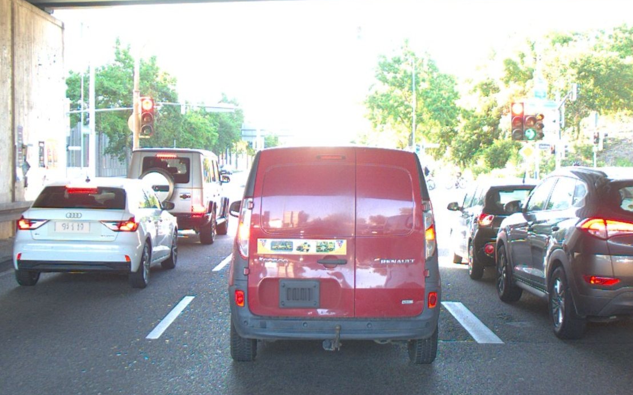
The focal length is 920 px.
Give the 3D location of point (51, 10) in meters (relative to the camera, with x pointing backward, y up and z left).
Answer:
(-22.13, 4.27, 6.35)

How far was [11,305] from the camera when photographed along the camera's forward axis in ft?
35.4

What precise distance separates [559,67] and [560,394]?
68.5 meters

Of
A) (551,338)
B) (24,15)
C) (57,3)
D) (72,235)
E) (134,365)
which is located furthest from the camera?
(57,3)

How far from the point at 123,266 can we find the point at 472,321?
4652 millimetres

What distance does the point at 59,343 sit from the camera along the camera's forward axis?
8.52m

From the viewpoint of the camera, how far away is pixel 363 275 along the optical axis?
728cm

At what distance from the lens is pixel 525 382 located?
7108mm

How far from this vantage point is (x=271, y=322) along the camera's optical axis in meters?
7.23

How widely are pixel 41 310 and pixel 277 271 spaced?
13.8ft

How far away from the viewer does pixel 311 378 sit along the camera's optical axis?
7.24 m

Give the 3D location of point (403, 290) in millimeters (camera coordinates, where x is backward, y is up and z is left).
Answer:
(-7280, -699, -689)

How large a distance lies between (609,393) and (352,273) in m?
2.10

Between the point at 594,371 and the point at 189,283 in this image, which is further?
the point at 189,283

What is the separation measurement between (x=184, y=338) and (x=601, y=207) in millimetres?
4114

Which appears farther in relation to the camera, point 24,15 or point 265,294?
point 24,15

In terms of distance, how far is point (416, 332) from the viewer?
7.29m

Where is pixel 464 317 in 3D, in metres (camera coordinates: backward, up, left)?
(-10.25, -1.28, -1.65)

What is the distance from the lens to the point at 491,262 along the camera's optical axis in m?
13.8

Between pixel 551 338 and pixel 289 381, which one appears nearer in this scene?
pixel 289 381

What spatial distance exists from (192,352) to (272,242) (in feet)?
4.84

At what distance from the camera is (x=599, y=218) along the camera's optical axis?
28.1 feet

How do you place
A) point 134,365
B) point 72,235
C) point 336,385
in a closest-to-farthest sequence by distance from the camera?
1. point 336,385
2. point 134,365
3. point 72,235
